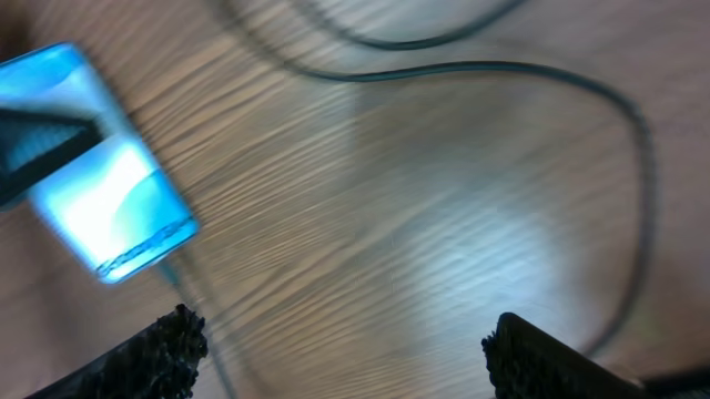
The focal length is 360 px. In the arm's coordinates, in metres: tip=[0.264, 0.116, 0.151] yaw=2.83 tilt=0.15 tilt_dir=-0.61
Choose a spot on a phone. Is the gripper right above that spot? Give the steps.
Phone: at (107, 201)
Where the gripper would land: (388, 161)
Offset right in the image ~ -0.206 m
Offset up in the image ~ -0.035 m
Image right, in the arm's axes = (cos(yaw), sin(yaw)) = (cos(2.83), sin(2.83)) = (-0.952, 0.307)
Image up, in the arm's axes = (-sin(yaw), cos(yaw)) = (-0.307, -0.952)
Move = offset right * image right + offset up * image up = -0.206 * (-0.952, 0.307) + (-0.035) * (-0.307, -0.952) = (0.207, -0.030) m
New position = tip + move = (0.264, 0.116) + (0.207, -0.030) = (0.471, 0.086) m
Length of the move = sqrt(0.207**2 + (-0.030)**2) = 0.209 m
Lined up (within 0.02 m)? 0.209 >= 0.02, so no
